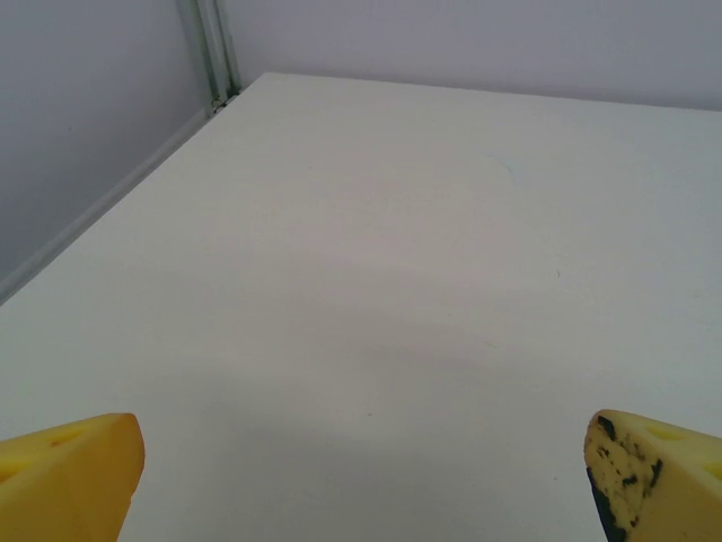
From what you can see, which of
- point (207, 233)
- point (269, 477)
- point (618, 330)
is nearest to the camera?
point (269, 477)

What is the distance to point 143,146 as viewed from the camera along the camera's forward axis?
391 mm

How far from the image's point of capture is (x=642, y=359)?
0.654 ft

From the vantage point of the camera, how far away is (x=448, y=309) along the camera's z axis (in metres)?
0.224

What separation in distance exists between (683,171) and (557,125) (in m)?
0.097

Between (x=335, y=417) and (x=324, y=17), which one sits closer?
(x=335, y=417)

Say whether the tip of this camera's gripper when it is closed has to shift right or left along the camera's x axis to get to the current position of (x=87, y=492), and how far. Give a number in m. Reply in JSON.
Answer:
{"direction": "left", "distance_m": 0.050}

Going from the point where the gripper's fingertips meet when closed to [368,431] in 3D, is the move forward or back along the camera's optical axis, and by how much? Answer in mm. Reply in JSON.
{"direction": "forward", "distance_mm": 86}

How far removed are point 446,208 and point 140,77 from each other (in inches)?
11.27

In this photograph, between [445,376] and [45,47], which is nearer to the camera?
[445,376]

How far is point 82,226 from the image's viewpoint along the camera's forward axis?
13.47 inches

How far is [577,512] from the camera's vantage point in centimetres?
15.5

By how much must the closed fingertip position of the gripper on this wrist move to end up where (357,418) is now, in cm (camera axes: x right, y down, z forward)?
(-0.2, 2.7, 9.1)

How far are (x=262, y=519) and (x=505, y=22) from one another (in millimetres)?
411

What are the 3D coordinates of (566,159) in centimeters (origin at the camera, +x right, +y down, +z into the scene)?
(15.5, -8.2, 32.5)

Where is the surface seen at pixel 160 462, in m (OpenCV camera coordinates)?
(-0.077, 0.075, 0.173)

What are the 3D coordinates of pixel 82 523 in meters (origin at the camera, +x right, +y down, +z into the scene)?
(-0.048, 0.044, 0.077)

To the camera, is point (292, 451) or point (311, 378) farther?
point (311, 378)

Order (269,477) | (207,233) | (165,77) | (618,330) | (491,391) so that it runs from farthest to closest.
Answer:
(165,77), (207,233), (618,330), (491,391), (269,477)

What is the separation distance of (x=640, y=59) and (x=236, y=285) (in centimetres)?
38.3

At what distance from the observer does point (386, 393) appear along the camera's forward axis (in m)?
0.192

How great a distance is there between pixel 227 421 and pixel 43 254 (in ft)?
0.735

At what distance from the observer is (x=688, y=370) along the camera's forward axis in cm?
19.4

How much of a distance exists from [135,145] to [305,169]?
6.65 inches

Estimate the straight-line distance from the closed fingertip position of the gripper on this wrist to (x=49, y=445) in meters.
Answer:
0.058

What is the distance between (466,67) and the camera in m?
0.413

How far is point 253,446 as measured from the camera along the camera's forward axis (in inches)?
6.94
